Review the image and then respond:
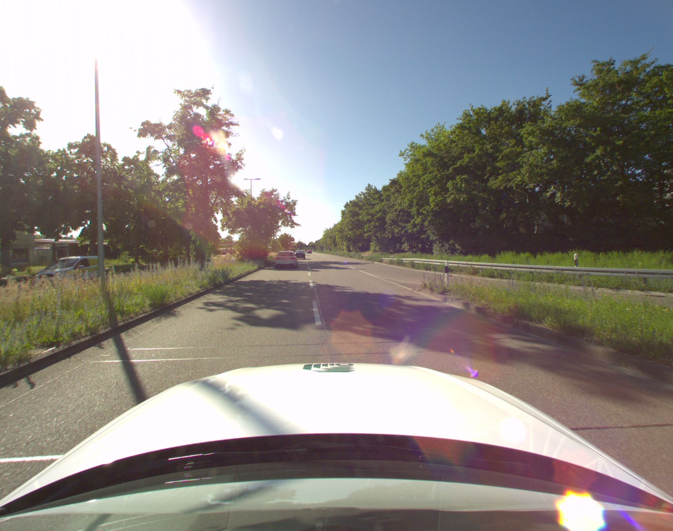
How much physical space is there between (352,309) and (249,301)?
3.27m

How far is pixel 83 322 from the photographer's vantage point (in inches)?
217

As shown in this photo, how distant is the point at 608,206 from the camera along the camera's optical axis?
2091cm

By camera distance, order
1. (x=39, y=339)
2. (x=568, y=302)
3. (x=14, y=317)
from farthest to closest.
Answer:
(x=568, y=302), (x=14, y=317), (x=39, y=339)

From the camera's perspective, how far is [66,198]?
26.2m

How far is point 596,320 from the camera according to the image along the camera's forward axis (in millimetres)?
5124

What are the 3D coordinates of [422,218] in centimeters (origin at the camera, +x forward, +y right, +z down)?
(3002, 823, -454)

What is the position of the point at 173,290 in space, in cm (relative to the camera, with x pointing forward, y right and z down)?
(809, -434, 65)

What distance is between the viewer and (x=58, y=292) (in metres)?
6.78

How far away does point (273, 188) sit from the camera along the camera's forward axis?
144 ft

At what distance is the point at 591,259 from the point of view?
55.5ft

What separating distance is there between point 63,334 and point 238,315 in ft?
10.2

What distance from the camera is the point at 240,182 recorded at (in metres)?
18.9

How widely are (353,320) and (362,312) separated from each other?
2.74 feet

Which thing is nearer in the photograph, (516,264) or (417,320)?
(417,320)

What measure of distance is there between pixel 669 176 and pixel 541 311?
65.0ft

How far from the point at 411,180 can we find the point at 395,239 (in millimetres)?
13257

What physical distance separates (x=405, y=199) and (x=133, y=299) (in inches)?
1077

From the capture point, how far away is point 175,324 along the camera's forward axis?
6.34 metres

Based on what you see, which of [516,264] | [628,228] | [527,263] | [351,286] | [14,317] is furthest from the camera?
[628,228]

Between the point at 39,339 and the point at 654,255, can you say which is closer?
the point at 39,339

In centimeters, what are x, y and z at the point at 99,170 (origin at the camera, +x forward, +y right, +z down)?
(932, -752, -298)

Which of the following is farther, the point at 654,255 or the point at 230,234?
the point at 230,234
